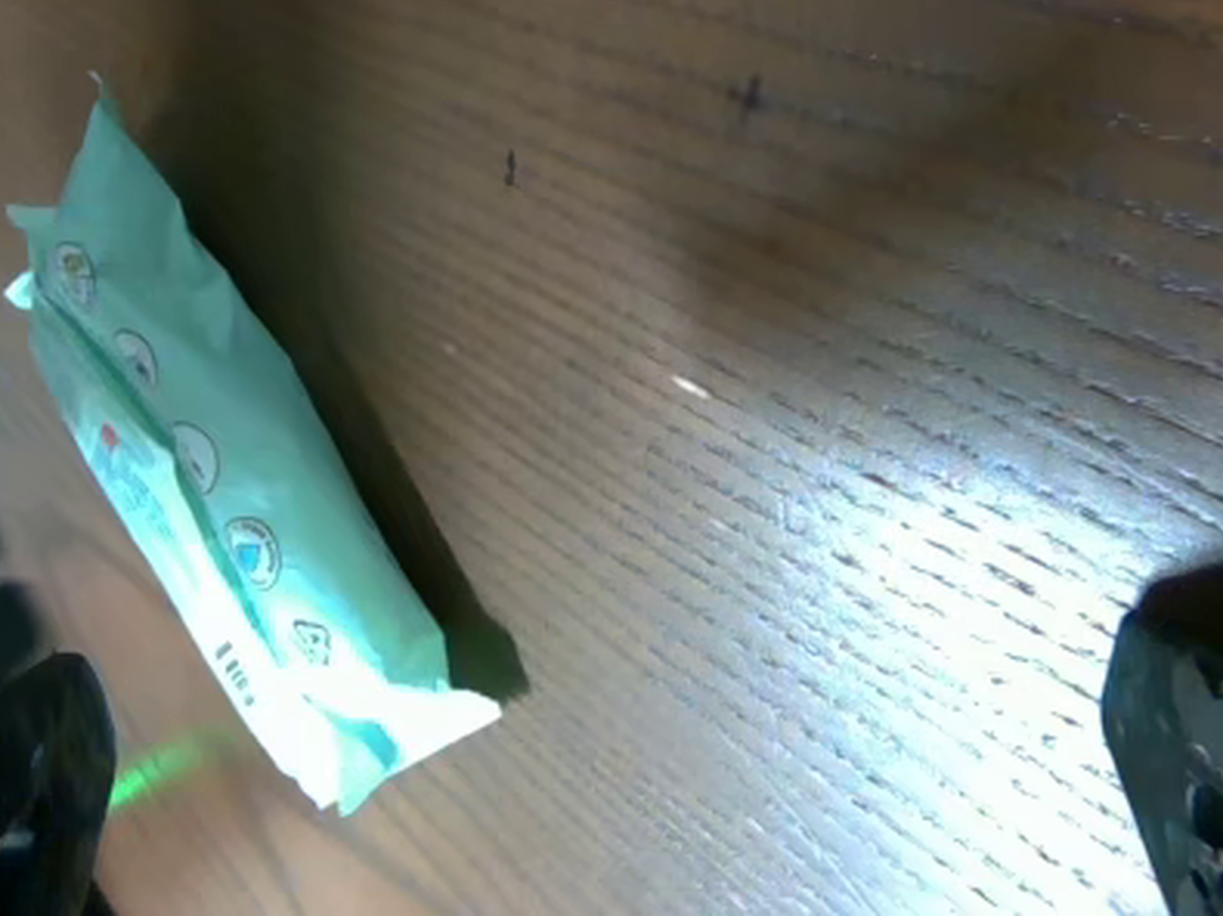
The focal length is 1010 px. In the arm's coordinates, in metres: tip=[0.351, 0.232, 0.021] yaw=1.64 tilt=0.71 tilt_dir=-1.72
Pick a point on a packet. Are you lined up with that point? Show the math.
Packet: pixel (212, 515)
Spot straight below the gripper: (779, 580)
Offset right in the image ≈ -0.092 m
Offset up in the image ≈ -0.013 m, after correcting for the viewing angle (in raw pixels, the point is above the landing spot)
Image right, in the arm's axes = (cos(yaw), sin(yaw)) = (cos(1.64), sin(1.64)) = (-0.069, 0.998)
Image up, in the arm's axes = (-sin(yaw), cos(yaw)) = (-0.998, -0.069)
Move = offset right · image right + offset up · image up = -0.092 · (-0.069, 0.998) + (-0.013) · (-0.998, -0.069) = (0.019, -0.091) m
Target = tip + move = (0.351, 0.232) + (0.019, -0.091) = (0.370, 0.141) m
Length of the move = √(0.019² + (-0.091)²) = 0.093 m
Lined up (within 0.02 m)? 0.093 ≥ 0.02, so no
